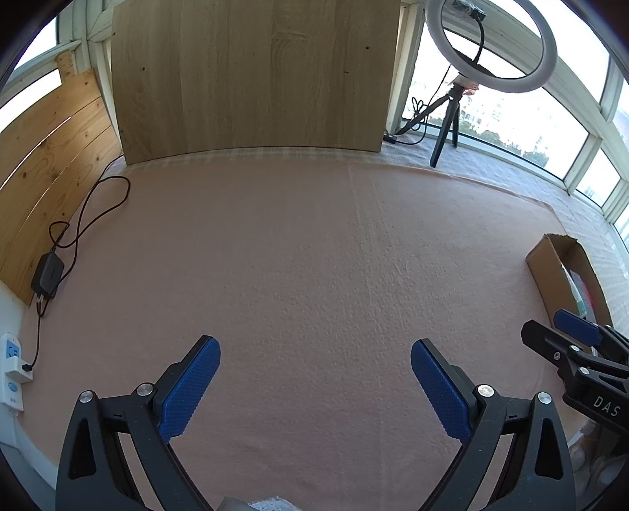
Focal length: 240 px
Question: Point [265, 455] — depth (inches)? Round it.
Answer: 6 in

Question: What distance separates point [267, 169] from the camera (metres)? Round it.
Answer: 0.36 m

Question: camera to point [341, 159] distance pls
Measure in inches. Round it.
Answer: 15 in

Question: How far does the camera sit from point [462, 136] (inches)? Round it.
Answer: 20 in

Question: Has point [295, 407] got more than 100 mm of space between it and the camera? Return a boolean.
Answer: True

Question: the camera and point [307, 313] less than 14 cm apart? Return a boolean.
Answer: False

